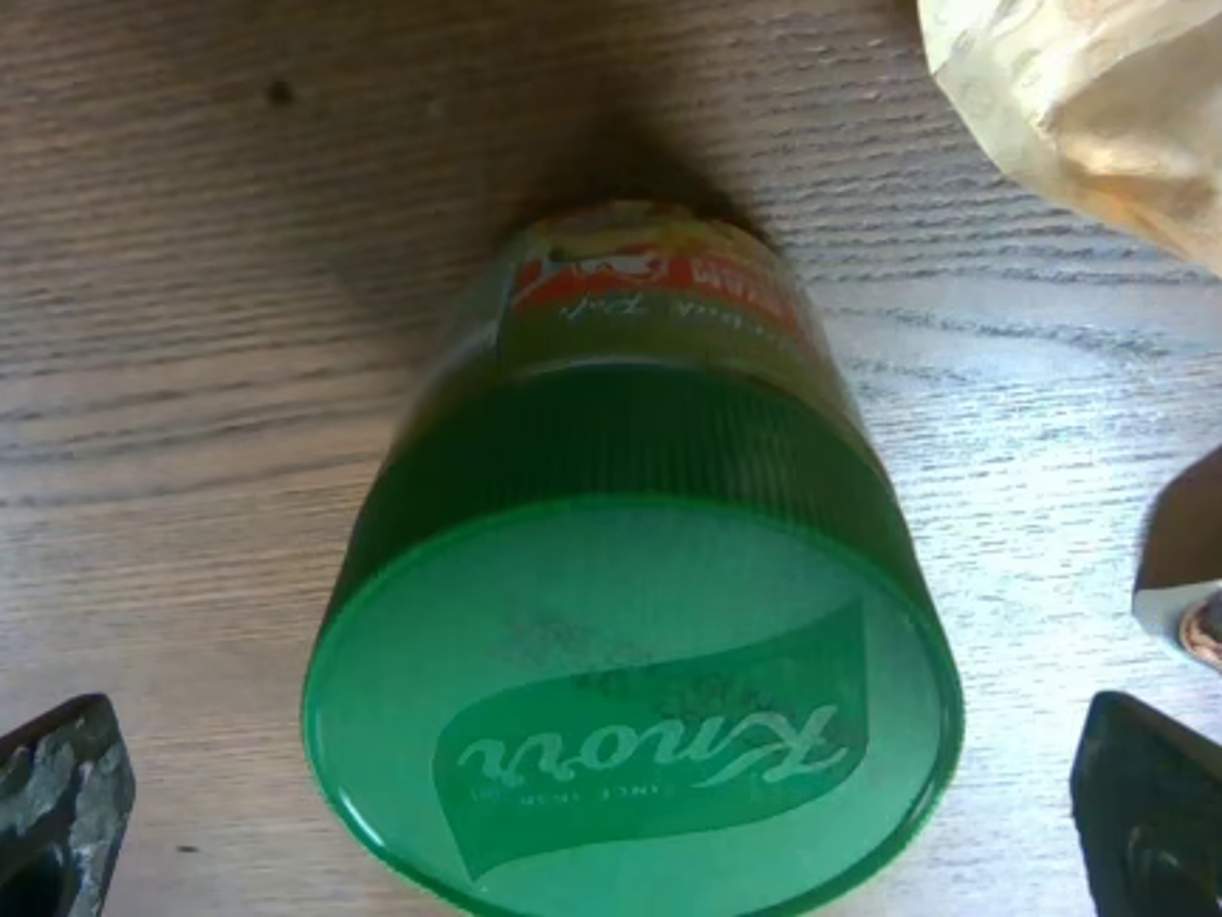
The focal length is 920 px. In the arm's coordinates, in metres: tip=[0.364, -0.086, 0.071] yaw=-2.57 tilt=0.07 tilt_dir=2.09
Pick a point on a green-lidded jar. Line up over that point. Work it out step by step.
Green-lidded jar: at (630, 709)
Spot straight below the gripper: (605, 742)
Offset right in the picture ≈ 0.002 m
Offset up in the picture ≈ 0.007 m
Picture right, in the arm's axes = (cos(yaw), sin(yaw)) = (cos(-2.57), sin(-2.57)) = (-0.841, -0.541)
Picture up, in the arm's axes = (-sin(yaw), cos(yaw)) = (0.541, -0.841)
Move = offset right * picture right + offset up * picture up = 0.002 * (-0.841, -0.541) + 0.007 * (0.541, -0.841) = (0.002, -0.007) m
New position = tip + move = (0.364, -0.086) + (0.002, -0.007) = (0.366, -0.093) m
Length of the move = sqrt(0.002^2 + (-0.007)^2) = 0.007 m
Lined up before moving (within 0.02 m)? 0.007 < 0.02, so yes
